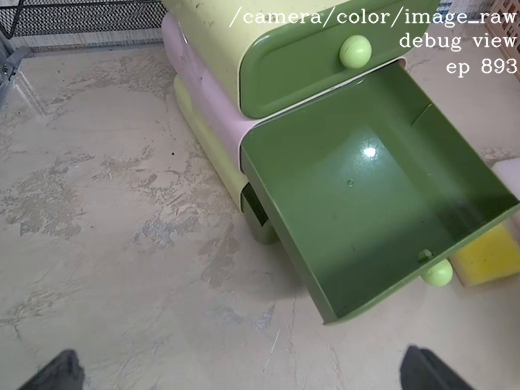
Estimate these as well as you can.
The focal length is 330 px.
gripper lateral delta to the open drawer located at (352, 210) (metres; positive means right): 0.099
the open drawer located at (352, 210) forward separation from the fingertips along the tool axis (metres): 0.203
